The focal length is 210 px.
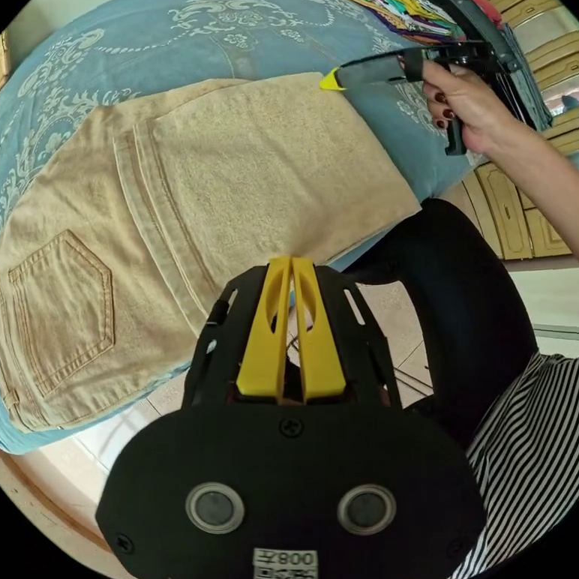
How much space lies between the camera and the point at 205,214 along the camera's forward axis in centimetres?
30.9

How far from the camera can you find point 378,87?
432 millimetres

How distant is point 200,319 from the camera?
311 mm

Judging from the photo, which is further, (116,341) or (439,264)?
(439,264)

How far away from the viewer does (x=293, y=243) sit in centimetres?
34.3

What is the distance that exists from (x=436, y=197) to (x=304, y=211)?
470 mm

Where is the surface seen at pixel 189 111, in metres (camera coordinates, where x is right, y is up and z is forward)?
(-0.201, 0.342, 0.290)

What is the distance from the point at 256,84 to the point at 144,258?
0.423 metres

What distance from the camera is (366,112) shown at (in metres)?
0.415

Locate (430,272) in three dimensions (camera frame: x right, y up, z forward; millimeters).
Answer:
(367, 37, 472)

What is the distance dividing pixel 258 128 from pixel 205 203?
0.183 meters

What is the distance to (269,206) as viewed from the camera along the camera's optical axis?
0.334 meters

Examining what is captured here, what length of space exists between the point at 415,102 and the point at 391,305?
1.449 m

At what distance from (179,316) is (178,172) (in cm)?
24.1

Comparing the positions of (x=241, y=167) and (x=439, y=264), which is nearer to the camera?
(x=241, y=167)

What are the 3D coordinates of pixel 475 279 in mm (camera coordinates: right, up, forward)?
(446, 13, 385)

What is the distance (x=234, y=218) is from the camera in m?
0.321

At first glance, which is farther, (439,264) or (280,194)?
(439,264)

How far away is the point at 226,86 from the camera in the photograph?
0.966ft

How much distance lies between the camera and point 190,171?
0.978 feet

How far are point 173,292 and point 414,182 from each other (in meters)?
0.595
